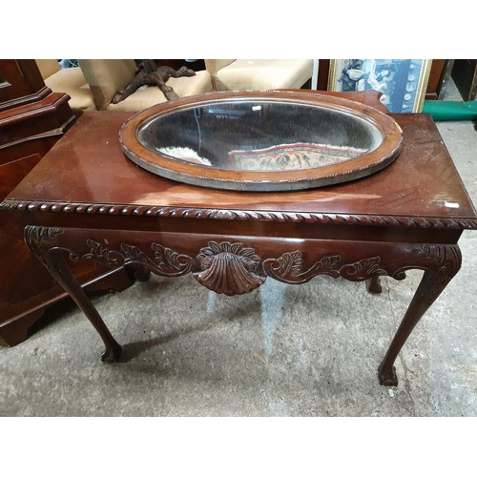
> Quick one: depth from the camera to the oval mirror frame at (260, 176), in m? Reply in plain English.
I'd estimate 1.28 m.
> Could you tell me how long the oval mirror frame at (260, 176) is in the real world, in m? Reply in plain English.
About 0.73 m.
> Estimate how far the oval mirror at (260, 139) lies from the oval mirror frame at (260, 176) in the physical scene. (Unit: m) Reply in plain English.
Close to 0.40 m.
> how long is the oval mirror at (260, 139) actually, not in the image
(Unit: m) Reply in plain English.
That's around 0.87 m.
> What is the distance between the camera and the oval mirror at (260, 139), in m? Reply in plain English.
1.64 m from the camera.
